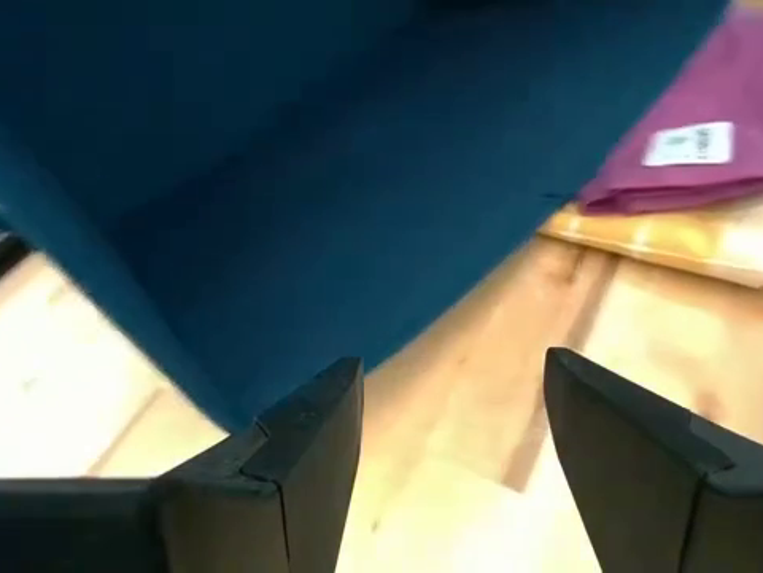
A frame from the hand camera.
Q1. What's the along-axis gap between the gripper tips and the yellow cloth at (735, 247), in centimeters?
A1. 11.2

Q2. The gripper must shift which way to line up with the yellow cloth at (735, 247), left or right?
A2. right

